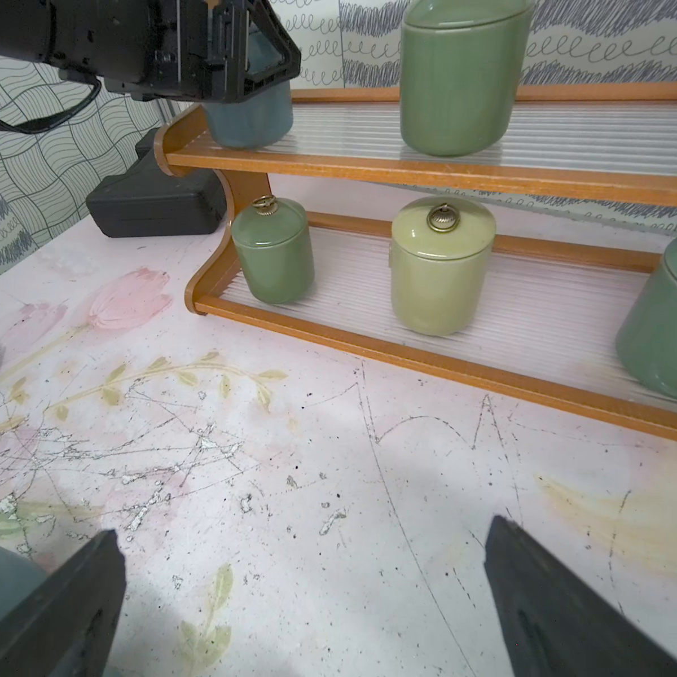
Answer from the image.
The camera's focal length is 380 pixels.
How far is the yellow-green laterally from where the fingertips are? [cm] Round it. Format: JSON Count right as positive.
=> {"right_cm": 10}
How far in front of the end effector tip, along its axis, is the yellow-green? [cm] Round it. Format: JSON
=> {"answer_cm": 22}
